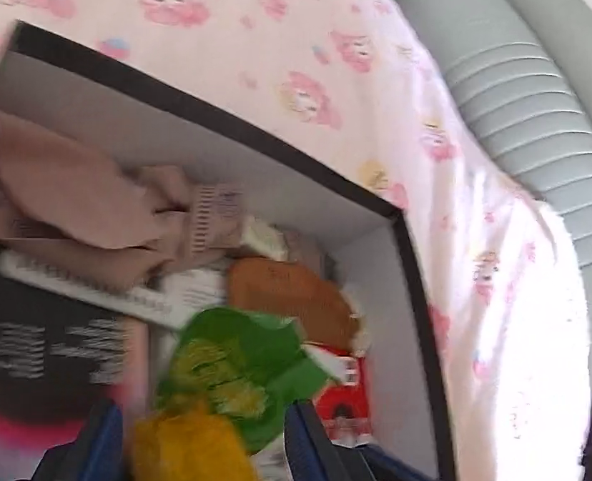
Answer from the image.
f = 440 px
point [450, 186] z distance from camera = 57.3 cm.
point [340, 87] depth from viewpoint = 54.9 cm.
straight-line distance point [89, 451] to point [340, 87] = 54.0 cm.
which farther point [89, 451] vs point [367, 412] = Point [367, 412].
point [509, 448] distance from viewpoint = 43.5 cm.
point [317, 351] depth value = 30.0 cm.
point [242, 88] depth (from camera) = 41.1 cm.
